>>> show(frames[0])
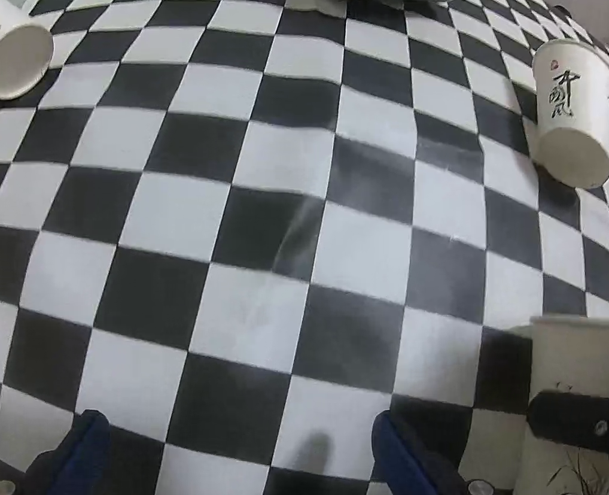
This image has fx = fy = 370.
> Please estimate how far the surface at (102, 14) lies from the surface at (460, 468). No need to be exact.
Looks like 34 cm.
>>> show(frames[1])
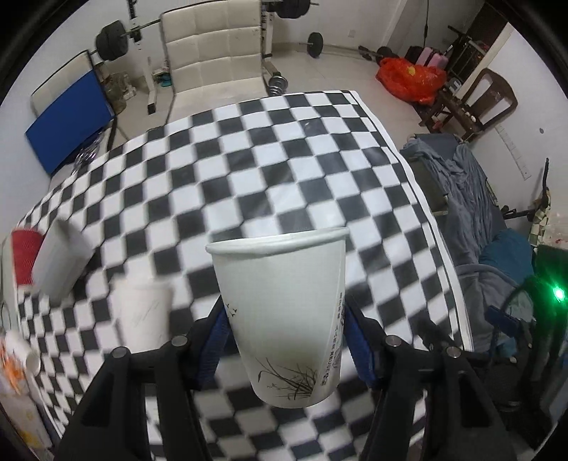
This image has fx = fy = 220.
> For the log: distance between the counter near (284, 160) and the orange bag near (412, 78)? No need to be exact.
~186 cm
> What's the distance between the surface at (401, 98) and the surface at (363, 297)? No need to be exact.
Approximately 203 cm.
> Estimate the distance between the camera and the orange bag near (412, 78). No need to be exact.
Roughly 120 cm from the viewpoint.
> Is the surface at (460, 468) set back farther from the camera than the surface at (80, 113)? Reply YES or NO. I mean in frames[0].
NO
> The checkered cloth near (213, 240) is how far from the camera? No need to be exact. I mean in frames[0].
15 cm.
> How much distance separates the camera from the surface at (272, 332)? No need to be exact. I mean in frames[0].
Maybe 14 cm.
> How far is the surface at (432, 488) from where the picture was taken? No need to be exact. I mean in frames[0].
The depth is 7 cm.
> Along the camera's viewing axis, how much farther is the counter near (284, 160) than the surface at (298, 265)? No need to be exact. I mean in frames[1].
Just about 22 cm.
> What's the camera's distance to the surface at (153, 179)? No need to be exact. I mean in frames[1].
Roughly 26 cm.
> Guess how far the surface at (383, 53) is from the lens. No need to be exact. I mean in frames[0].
Maybe 21 cm.
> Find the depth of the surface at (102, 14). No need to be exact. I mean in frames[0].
It's roughly 20 cm from the lens.
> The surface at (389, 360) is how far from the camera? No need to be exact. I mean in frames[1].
Looks like 7 cm.
